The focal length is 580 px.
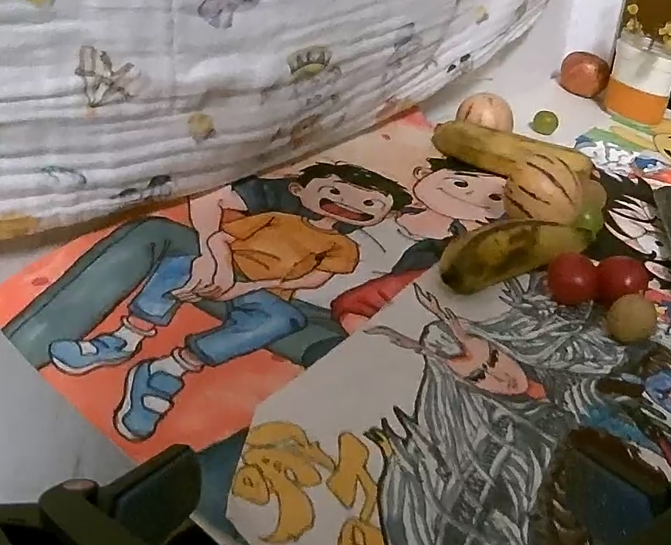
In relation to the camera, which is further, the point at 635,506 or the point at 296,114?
the point at 296,114

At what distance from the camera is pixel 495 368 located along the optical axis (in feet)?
0.814

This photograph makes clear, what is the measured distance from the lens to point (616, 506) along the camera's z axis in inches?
3.87

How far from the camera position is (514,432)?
21.4cm

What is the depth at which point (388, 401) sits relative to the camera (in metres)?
0.223

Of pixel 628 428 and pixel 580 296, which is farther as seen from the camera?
pixel 580 296

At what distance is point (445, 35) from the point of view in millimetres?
445

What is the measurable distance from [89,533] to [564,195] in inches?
12.41

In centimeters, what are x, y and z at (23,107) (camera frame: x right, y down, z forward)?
(-13.7, -7.4, 21.7)

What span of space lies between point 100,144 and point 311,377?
0.150 m

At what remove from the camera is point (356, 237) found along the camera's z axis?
33.3 centimetres

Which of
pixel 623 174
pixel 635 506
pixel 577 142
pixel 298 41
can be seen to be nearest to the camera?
pixel 635 506

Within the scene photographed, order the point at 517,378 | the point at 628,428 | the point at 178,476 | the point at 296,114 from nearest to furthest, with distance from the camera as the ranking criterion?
the point at 178,476
the point at 628,428
the point at 517,378
the point at 296,114

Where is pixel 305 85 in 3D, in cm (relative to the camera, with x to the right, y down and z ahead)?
(-1.9, -11.2, 33.1)

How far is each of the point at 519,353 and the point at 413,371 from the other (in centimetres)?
5.6

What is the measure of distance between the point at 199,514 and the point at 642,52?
0.646 m

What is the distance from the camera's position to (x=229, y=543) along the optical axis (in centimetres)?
15.9

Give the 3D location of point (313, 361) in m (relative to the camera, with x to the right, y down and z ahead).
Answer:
(-0.009, 0.038, 0.241)

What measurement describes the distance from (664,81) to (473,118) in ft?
1.022

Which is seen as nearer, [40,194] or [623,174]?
[40,194]

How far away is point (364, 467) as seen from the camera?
7.56 inches

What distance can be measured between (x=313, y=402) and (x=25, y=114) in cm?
17.6

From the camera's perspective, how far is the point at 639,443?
0.205 m
